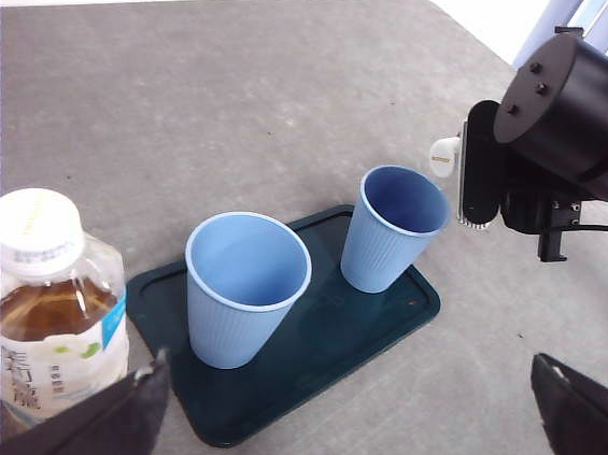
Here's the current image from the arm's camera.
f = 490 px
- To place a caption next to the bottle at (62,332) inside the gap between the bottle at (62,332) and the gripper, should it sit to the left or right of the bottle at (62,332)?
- right
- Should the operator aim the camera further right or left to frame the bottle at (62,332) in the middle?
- left
